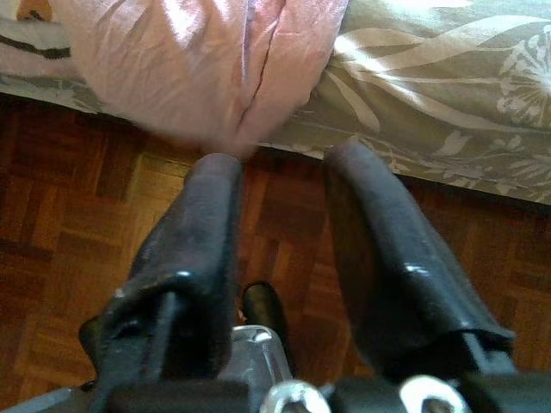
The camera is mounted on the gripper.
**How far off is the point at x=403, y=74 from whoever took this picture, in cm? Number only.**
29.7

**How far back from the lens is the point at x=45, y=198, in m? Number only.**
0.703

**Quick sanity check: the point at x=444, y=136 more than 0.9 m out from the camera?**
Nope

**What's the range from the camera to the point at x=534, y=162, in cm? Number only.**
39.5

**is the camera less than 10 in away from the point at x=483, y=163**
Nope

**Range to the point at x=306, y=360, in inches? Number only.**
27.8

